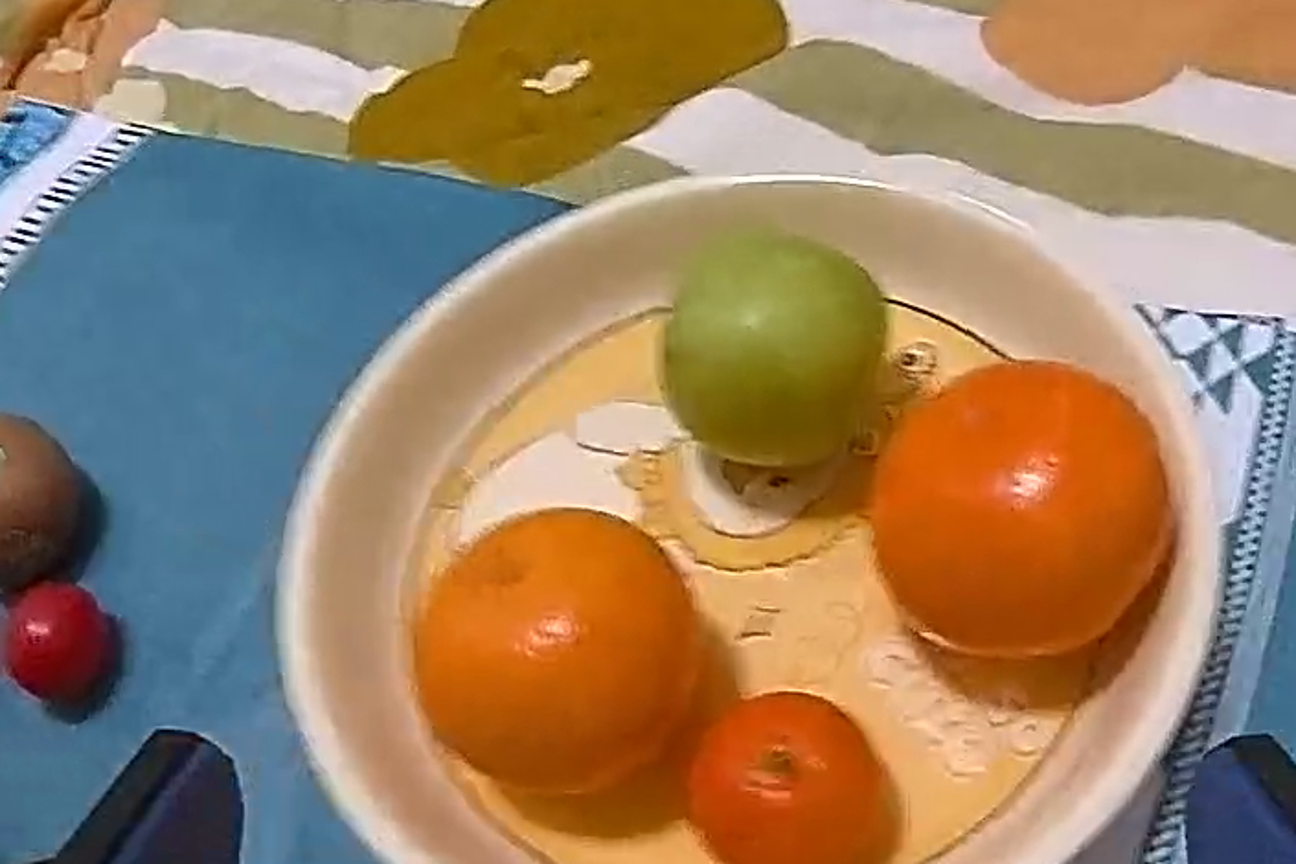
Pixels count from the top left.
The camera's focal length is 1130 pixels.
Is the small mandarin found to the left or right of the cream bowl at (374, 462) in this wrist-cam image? right
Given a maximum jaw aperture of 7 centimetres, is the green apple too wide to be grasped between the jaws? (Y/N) N.
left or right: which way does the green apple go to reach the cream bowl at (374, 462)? left
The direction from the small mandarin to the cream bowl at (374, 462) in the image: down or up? up
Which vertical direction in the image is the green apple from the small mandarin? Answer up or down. up
